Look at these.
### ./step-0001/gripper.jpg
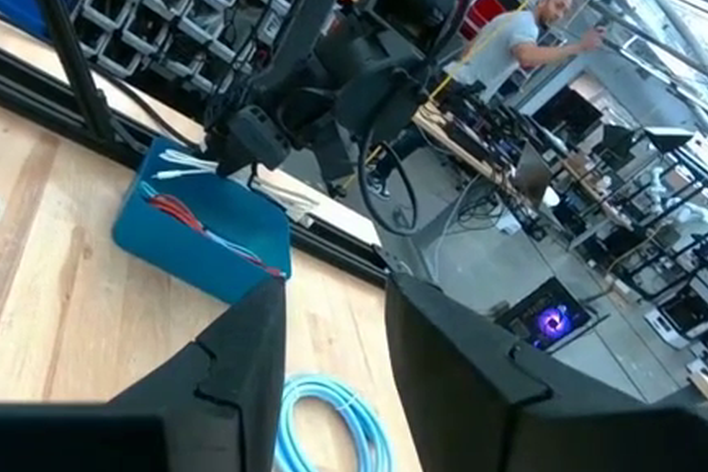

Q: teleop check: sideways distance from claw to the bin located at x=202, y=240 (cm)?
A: The off-center distance of the bin located at x=202, y=240 from the gripper centerline is 9.0 cm to the left.
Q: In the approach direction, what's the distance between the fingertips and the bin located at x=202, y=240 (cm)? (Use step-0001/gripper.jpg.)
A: The approach depth from the fingertips to the bin located at x=202, y=240 is about 37.6 cm.
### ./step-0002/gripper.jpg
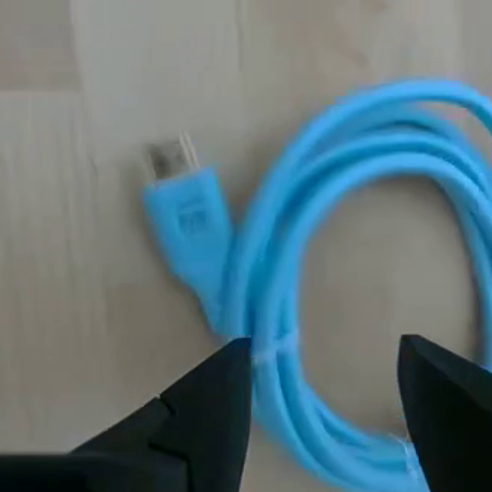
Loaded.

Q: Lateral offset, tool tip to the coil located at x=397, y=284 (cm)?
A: The horizontal offset in the image from the tool tip to the coil located at x=397, y=284 is 3.1 cm to the right.
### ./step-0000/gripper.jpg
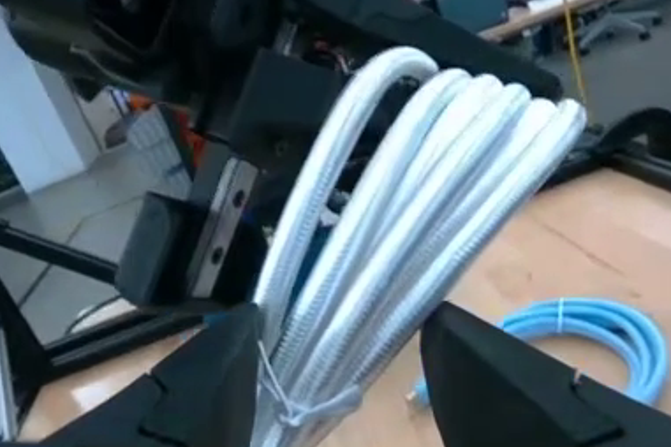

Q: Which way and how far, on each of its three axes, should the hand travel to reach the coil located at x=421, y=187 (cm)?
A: From the current fingertip position, the coil located at x=421, y=187 is reached by moving 1.5 cm to the right, 2.6 cm up and 0.1 cm forward.
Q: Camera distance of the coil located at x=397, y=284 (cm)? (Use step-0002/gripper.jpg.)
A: The estimated depth of the coil located at x=397, y=284 from the camera is 16.9 cm.
